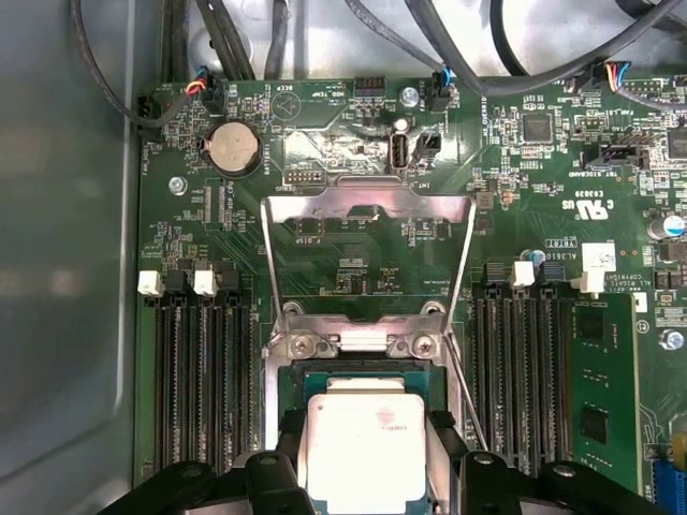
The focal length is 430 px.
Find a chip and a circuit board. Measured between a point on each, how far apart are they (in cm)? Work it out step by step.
Chip: pixel (535, 123), depth ≈ 17.1 cm
Circuit board: pixel (569, 172), depth ≈ 17.0 cm
Offset across the image ≈ 2.4 cm
Depth offset = 17.1 − 17.0 = 0.1 cm
Straight-line distance = √(offset across the image² + depth offset²) = √(2.4² + 0.1²) = 2.4 cm
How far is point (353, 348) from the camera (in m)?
0.161
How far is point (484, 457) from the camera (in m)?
0.110
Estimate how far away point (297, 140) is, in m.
0.173
